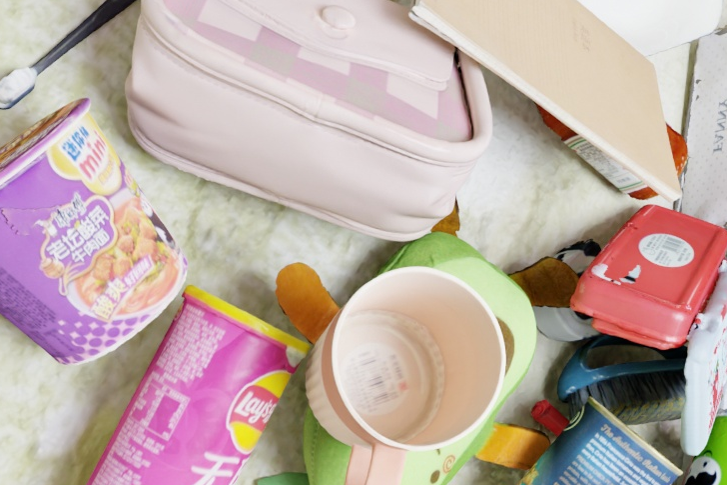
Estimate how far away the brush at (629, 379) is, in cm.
68.6
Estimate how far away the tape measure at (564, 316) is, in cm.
66.7
